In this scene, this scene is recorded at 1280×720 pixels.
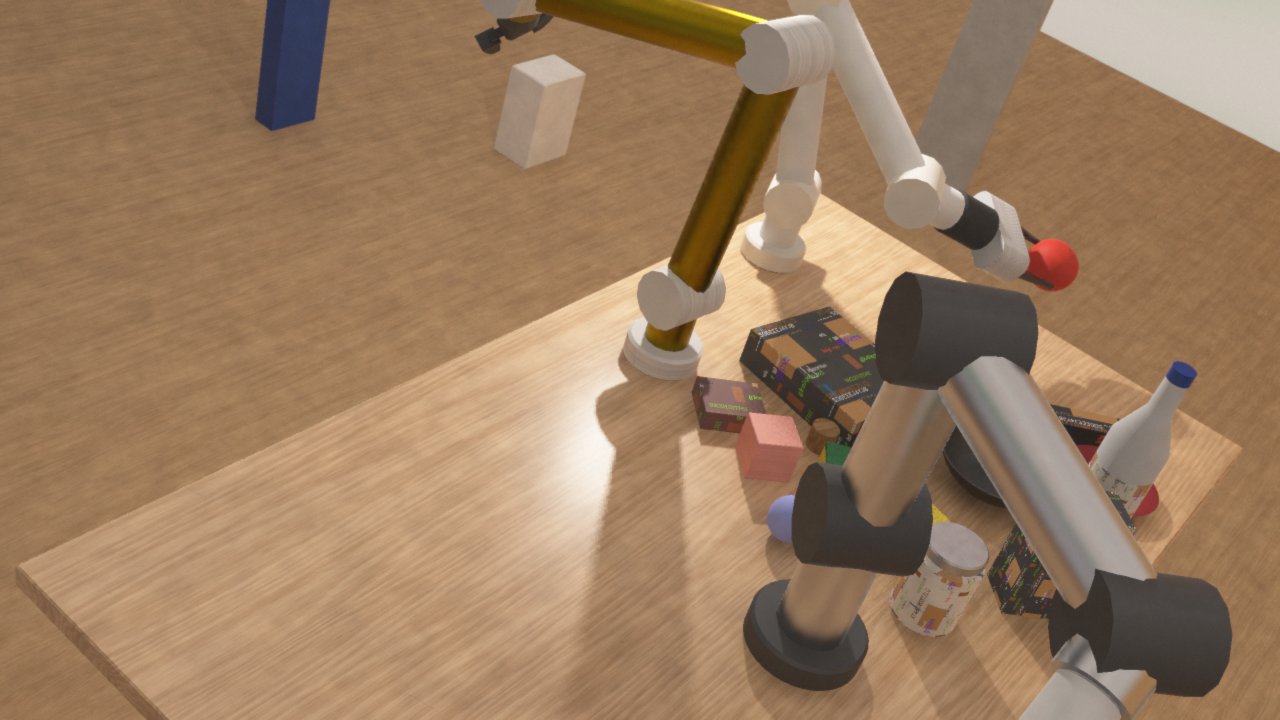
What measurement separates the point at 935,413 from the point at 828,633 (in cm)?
31.4

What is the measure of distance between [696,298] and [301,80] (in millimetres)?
2336

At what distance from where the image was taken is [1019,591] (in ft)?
5.356

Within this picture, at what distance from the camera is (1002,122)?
520.3 centimetres

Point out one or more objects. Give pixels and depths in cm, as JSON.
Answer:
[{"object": "cylinder", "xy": [821, 435], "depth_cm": 179.2}, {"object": "box", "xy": [725, 403], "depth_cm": 179.8}]

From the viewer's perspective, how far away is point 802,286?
214.1 centimetres

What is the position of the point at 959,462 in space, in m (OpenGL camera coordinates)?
(0.432, -0.138, -1.867)

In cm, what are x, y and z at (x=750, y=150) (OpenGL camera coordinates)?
(13.2, 25.0, -165.2)

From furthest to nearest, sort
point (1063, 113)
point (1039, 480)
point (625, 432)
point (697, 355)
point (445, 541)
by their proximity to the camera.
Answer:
point (1063, 113) → point (697, 355) → point (625, 432) → point (445, 541) → point (1039, 480)

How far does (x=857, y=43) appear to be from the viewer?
6.262 ft

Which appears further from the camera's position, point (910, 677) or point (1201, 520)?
point (1201, 520)

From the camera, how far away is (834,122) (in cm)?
481.4

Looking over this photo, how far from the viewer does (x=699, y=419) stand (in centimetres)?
179.7

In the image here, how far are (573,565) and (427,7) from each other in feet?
11.620

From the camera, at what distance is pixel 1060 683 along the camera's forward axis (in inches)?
45.91

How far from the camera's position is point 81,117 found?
3624mm

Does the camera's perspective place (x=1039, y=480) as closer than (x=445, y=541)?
Yes

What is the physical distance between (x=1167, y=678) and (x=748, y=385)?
781 mm
